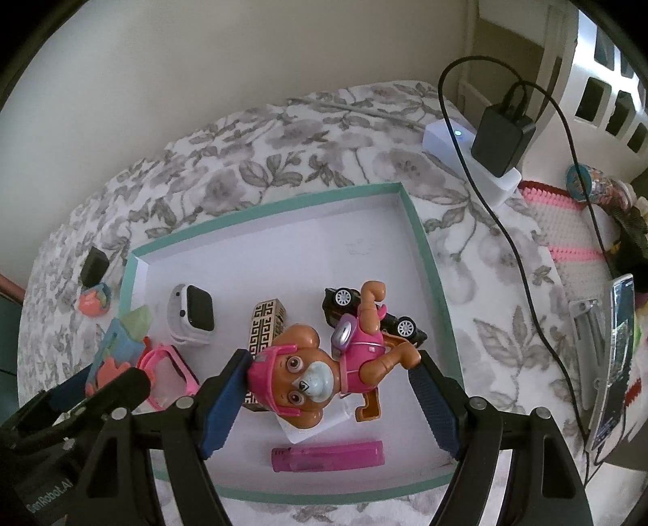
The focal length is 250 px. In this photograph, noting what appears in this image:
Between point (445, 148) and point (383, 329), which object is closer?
point (383, 329)

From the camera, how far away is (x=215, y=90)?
0.32 metres

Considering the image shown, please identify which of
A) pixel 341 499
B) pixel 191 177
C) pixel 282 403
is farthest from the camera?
pixel 191 177

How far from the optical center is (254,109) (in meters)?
0.33

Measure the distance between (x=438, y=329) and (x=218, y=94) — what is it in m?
0.50

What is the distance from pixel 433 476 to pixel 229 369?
0.536 feet

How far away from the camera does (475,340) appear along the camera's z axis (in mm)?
168

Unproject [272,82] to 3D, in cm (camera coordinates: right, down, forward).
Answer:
(-10.0, -36.2, 32.9)

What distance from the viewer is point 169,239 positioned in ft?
0.71

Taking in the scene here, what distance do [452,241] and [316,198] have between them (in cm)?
12.6

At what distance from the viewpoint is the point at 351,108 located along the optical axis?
0.961ft

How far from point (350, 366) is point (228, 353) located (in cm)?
12.8

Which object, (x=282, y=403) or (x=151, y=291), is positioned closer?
(x=282, y=403)

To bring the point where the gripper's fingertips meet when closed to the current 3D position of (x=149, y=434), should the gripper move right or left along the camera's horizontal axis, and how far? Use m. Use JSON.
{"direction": "left", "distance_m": 0.061}

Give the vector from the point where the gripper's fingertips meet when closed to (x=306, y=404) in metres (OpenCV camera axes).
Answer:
(-0.010, 0.013, -0.034)

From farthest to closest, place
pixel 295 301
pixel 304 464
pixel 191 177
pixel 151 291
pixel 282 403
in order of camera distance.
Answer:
pixel 191 177
pixel 151 291
pixel 295 301
pixel 304 464
pixel 282 403

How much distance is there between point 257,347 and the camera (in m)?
0.17

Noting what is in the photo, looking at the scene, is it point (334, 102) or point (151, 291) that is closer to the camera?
point (151, 291)

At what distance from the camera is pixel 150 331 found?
209 mm

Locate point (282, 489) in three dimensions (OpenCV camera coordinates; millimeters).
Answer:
(-36, 161, 145)

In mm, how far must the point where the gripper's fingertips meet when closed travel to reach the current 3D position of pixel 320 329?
59

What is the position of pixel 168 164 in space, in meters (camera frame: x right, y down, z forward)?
(-0.267, -0.201, 0.317)

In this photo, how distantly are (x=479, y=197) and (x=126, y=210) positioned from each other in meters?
0.49

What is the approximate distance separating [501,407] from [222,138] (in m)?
0.47

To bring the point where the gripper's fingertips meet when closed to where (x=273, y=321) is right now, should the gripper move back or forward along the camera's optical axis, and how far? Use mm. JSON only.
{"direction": "forward", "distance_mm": 44}

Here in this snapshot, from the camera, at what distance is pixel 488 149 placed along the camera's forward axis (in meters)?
0.17

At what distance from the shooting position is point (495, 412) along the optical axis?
0.06m
